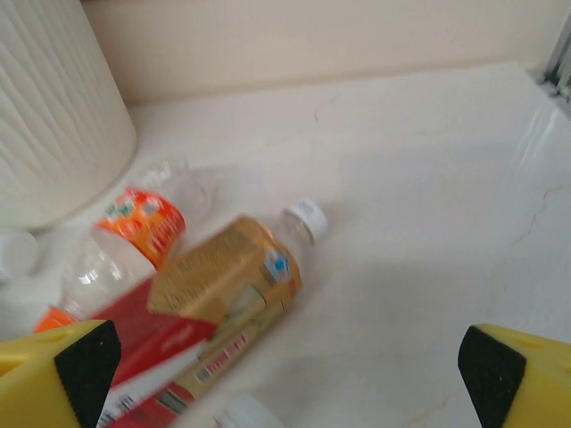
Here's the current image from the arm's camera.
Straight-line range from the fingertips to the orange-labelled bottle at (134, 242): 175 mm.
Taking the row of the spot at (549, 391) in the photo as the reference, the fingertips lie above it.
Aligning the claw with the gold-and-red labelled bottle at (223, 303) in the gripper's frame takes 34 mm to the left and 53 mm down.
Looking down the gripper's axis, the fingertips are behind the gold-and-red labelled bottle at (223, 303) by 74 mm.
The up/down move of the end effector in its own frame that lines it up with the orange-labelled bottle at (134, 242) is 51 mm down.
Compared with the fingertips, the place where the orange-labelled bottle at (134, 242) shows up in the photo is higher.
